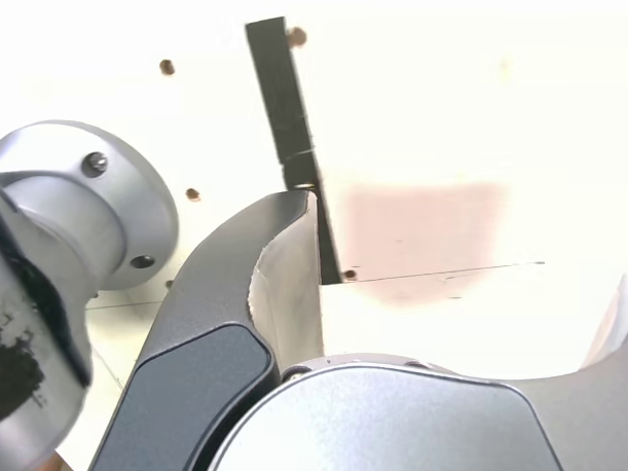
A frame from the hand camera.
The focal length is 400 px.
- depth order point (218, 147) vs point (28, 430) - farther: point (218, 147)
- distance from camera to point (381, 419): 54 millimetres
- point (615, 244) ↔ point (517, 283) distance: 55 millimetres
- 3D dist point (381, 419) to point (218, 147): 179 millimetres
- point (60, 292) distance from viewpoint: 161 millimetres
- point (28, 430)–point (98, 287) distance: 70 millimetres
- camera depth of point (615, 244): 225 millimetres
